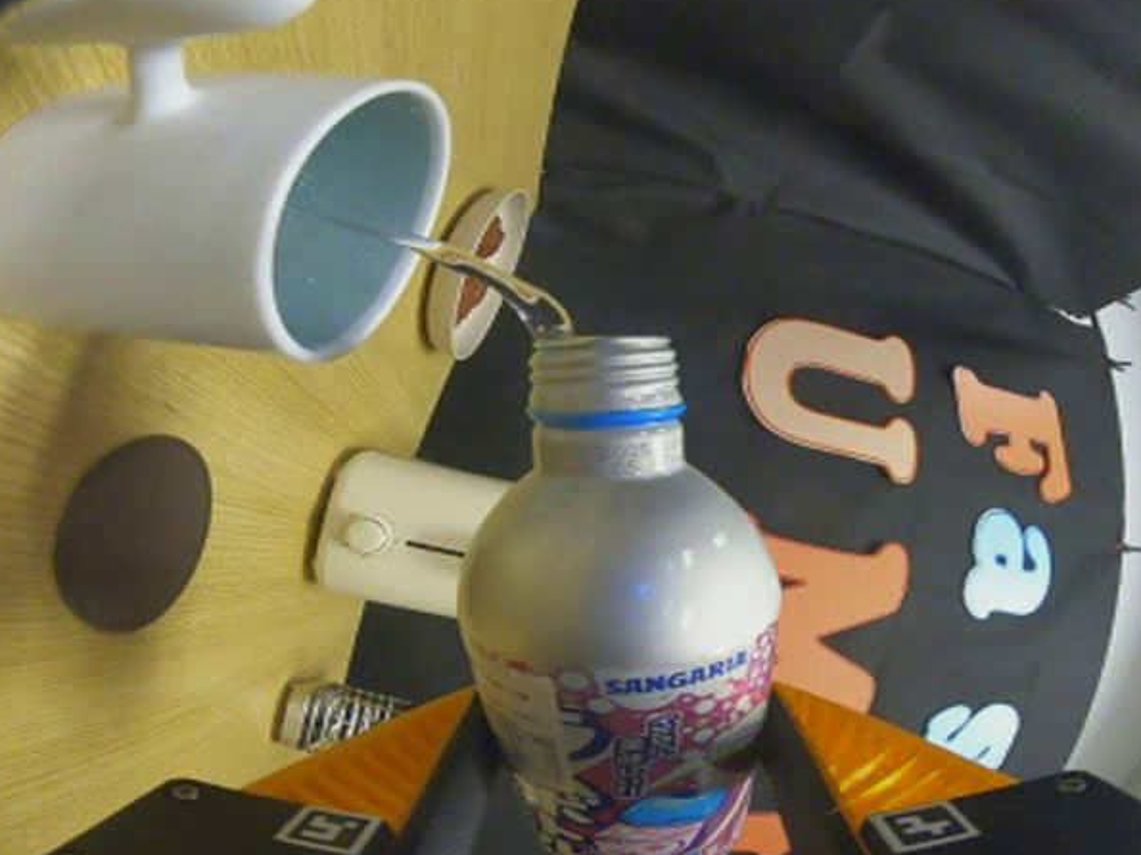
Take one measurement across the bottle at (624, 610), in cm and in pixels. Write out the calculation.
True span ~ 6.0 cm
Edges: (459, 610), (779, 610)
Span in the image = 779 - 459 = 320 px
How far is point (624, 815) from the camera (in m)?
0.116
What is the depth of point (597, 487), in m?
0.110
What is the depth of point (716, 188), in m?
0.913
